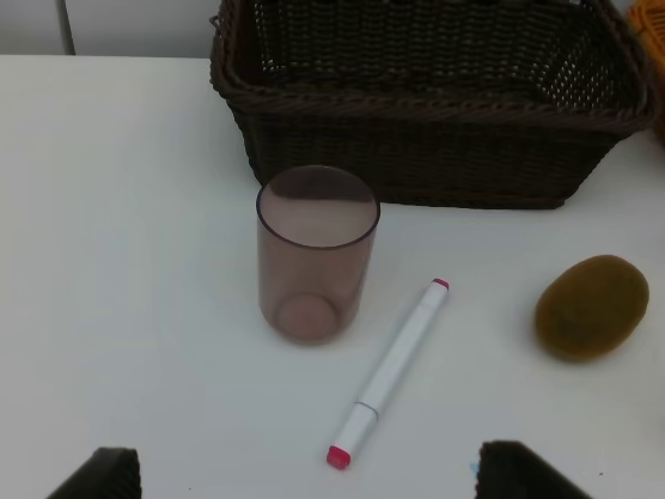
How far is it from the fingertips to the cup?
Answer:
Approx. 27.7 cm
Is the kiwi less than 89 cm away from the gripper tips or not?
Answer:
Yes
